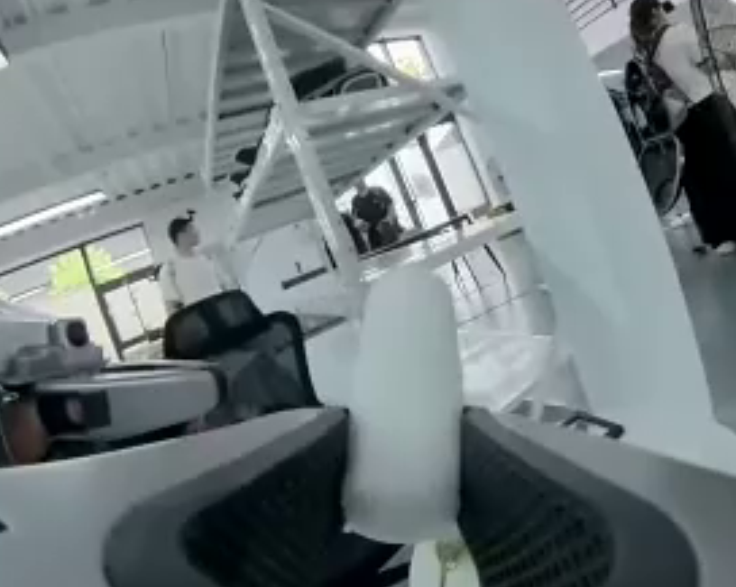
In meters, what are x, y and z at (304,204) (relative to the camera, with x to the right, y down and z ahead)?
(-0.326, -0.443, 2.020)

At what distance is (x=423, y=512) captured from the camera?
111 millimetres

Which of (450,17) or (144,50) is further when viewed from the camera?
(144,50)

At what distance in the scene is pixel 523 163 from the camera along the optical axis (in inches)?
33.06

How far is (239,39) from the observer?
1.026 meters

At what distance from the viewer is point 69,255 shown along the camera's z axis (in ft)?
14.861

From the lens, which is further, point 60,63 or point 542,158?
point 60,63

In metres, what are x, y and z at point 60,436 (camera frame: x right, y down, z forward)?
(-0.168, 0.084, 0.201)

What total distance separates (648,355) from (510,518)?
922 millimetres

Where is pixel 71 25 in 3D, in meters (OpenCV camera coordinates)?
(-1.580, -1.283, 1.591)

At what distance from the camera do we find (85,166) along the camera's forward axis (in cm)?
327.4

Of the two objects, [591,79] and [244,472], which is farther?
[591,79]

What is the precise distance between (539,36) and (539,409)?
2.949 feet

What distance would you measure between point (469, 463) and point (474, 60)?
3.078 ft

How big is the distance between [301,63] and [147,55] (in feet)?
5.709

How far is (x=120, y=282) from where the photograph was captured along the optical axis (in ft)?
15.203

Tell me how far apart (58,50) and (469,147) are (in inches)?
190.97

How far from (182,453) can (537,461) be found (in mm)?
77

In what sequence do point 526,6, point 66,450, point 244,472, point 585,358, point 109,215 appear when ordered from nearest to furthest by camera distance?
point 244,472
point 66,450
point 526,6
point 585,358
point 109,215

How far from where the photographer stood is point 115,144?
3.334m

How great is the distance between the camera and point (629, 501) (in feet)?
0.215

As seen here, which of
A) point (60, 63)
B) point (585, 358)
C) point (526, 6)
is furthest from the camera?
point (60, 63)

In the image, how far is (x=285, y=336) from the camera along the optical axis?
1.388 meters
